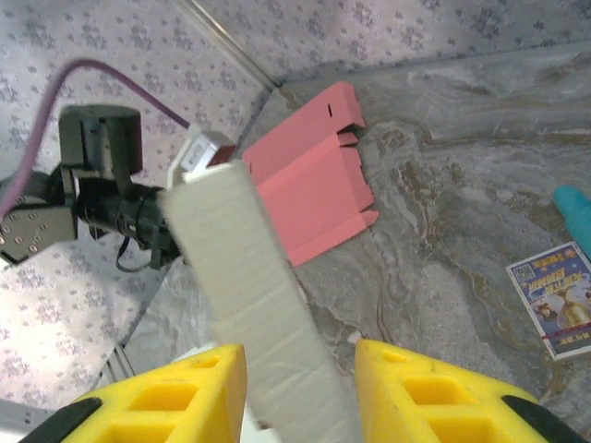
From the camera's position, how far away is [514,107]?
432mm

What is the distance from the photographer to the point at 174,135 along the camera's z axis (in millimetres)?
811

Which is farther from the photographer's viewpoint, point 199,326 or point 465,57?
point 199,326

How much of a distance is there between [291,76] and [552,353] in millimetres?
761

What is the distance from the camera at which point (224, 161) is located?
1.127 feet

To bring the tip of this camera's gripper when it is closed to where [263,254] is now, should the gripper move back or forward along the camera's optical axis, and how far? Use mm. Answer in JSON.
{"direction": "forward", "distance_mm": 40}

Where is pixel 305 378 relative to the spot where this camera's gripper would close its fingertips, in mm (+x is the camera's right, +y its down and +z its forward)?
(2, 21, 36)

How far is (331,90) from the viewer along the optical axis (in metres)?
0.651

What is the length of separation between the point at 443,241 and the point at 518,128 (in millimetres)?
158

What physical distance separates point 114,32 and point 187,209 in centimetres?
75.2

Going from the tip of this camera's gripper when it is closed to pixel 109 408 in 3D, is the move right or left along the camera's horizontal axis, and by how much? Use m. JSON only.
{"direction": "left", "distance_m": 0.033}

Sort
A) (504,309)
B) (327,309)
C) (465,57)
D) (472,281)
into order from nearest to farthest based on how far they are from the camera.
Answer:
1. (504,309)
2. (472,281)
3. (327,309)
4. (465,57)

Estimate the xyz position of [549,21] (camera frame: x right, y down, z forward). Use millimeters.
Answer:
(304, -241, 429)

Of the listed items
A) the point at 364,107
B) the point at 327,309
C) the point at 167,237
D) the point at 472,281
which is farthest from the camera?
the point at 364,107

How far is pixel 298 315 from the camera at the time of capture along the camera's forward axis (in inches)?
5.23

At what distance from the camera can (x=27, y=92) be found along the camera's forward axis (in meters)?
0.638

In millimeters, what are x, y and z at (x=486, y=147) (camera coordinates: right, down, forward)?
(229, -90, 433)

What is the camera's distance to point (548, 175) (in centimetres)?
37.0

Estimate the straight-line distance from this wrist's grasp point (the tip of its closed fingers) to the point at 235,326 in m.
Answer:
0.038

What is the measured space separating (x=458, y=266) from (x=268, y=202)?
1.148ft

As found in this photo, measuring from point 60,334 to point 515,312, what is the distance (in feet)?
2.718

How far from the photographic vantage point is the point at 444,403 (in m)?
0.072

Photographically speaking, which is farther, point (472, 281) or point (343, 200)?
point (343, 200)

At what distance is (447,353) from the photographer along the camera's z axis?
14.11 inches

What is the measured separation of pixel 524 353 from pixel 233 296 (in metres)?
0.307

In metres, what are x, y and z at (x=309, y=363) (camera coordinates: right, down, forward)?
(0.005, 0.052, 0.132)

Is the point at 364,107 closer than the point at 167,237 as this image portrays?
No
